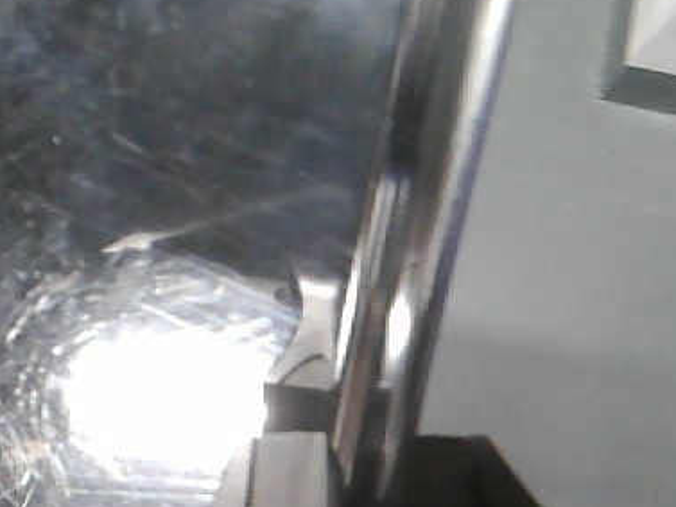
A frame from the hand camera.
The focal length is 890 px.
lens-to-point at (130, 115) distance ... 0.195 metres
depth of the point at (294, 99) ... 0.189 metres
closer to viewer the point at (411, 74) vs the point at (436, 151) ... the point at (436, 151)
the point at (226, 196) z-depth ... 0.194 metres
sensor-to-point at (280, 95) distance ... 0.190 metres
